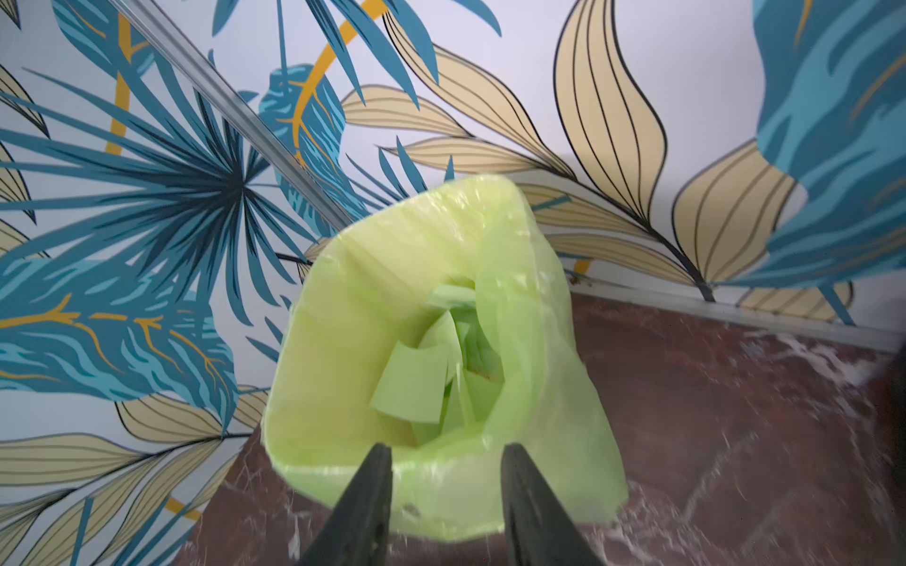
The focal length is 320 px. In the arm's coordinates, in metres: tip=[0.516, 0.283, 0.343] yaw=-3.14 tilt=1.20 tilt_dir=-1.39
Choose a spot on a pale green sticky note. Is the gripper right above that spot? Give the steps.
Pale green sticky note: pixel (407, 397)
Going straight down, the gripper lands at: (580, 534)
Gap right in the image ≈ -0.127 m
Gap up in the image ≈ 0.098 m
Image right, in the arm's axes = (cos(yaw), sin(yaw)) = (cos(-3.14), sin(-3.14)) = (-1.000, -0.002)
Image up, in the arm's axes = (-sin(yaw), cos(yaw)) = (0.002, -1.000)
Move = gap right × image right + gap up × image up = -0.127 × (-1.000, -0.002) + 0.098 × (0.002, -1.000) = (0.127, -0.098) m
New position = tip + move = (0.516, 0.283) + (0.127, -0.098) = (0.643, 0.185) m
Length of the move = √(0.127² + (-0.098)²) = 0.160 m
Lined up (within 0.02 m)? 0.160 ≥ 0.02, so no
